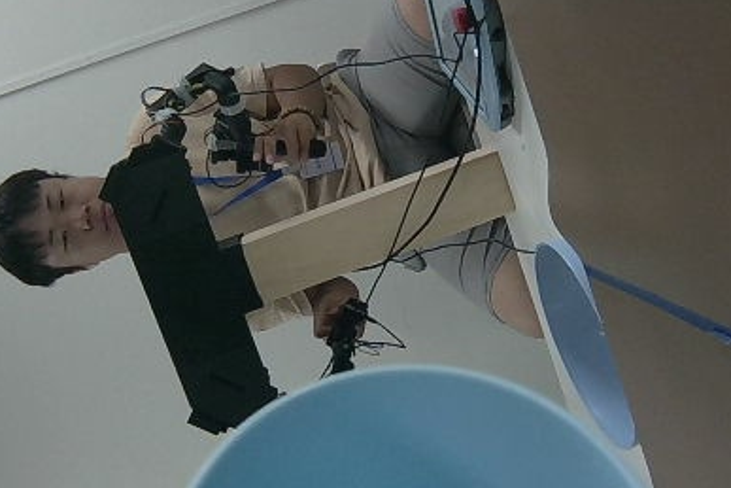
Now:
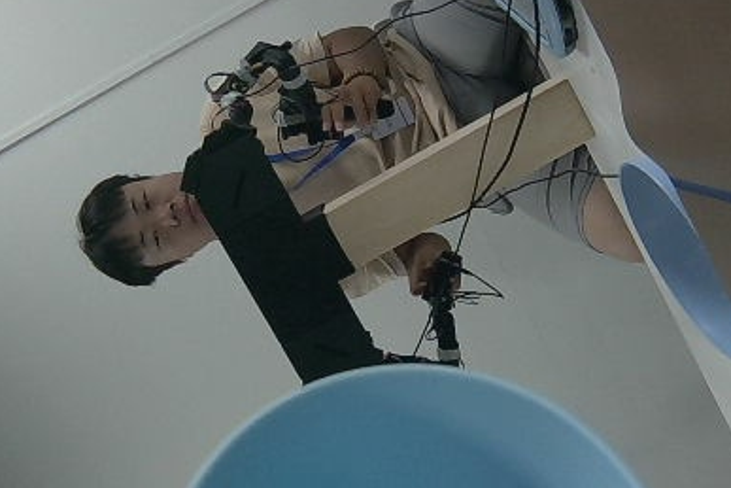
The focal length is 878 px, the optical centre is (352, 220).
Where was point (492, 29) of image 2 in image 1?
[432, 91]
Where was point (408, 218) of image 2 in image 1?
[324, 261]
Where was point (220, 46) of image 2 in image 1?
[162, 59]
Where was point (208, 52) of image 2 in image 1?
[149, 62]
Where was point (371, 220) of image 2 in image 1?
[286, 257]
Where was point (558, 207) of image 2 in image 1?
[470, 272]
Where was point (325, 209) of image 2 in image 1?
[243, 239]
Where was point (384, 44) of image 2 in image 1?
[326, 87]
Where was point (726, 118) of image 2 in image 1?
[645, 217]
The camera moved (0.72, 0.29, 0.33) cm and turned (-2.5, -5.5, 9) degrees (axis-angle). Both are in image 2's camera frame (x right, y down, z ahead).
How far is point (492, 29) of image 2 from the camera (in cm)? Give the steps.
Match in image 1: (432, 91)
Lens distortion: small
Without the rotation = (432, 91) rotated by (2.5, 5.5, -9) degrees = (494, 32)
Shift in y = 32 − 29 = 3 px, too small to triangulate
Depth ≈ 143.1 cm
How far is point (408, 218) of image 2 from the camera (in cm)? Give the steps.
Match in image 1: (324, 261)
Lens distortion: small
Without the rotation = (324, 261) rotated by (2.5, 5.5, -9) degrees = (412, 220)
Shift in x = 412 − 408 = 4 px, too small to triangulate
Depth ≈ 124.4 cm
